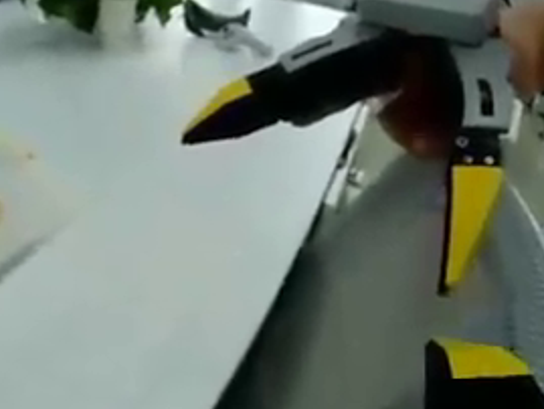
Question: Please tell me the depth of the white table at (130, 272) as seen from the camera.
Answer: roughly 32.7 centimeters

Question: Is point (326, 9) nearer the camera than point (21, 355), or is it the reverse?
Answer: point (21, 355)

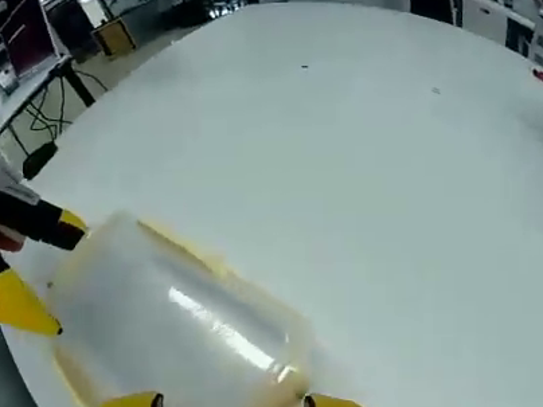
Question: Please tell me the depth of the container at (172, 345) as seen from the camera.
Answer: roughly 19.1 centimeters

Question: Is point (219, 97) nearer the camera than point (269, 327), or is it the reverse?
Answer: point (269, 327)

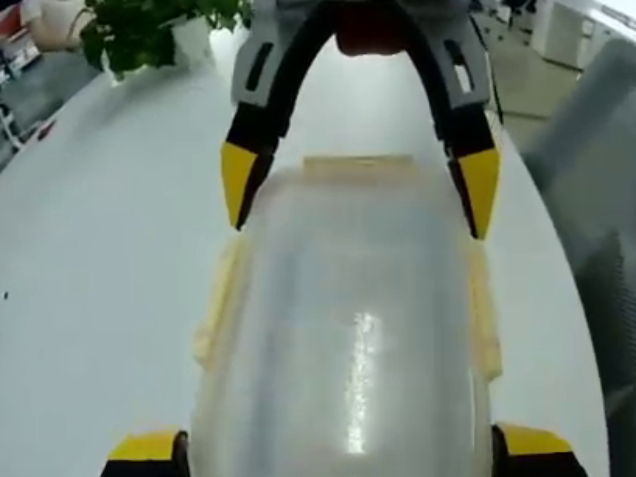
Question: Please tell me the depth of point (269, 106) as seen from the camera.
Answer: roughly 15.6 centimeters

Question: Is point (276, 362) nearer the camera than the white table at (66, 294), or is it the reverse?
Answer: point (276, 362)

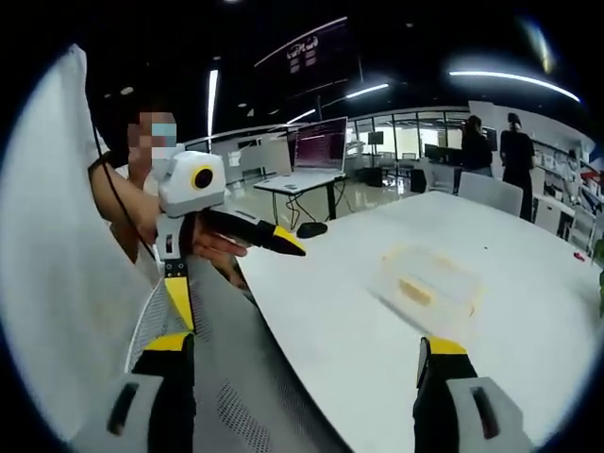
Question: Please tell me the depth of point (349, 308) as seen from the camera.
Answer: roughly 32.9 centimeters

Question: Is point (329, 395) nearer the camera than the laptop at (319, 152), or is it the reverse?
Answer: point (329, 395)

